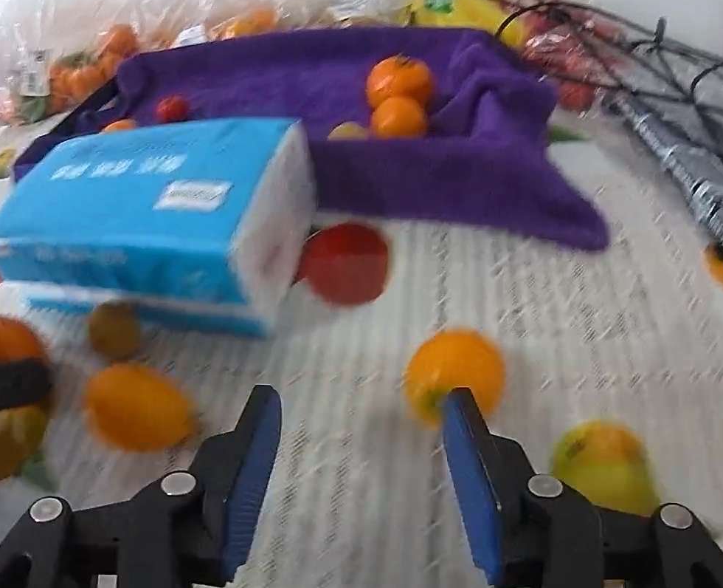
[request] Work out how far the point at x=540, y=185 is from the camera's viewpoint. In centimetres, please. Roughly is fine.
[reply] approximately 20 centimetres
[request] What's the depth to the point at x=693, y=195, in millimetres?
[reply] approximately 208 millimetres
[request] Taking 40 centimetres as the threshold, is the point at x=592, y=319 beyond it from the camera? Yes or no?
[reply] no
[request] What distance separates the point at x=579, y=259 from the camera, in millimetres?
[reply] approximately 199 millimetres
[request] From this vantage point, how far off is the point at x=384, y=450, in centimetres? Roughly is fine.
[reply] approximately 15 centimetres
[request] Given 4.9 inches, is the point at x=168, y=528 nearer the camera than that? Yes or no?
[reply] yes
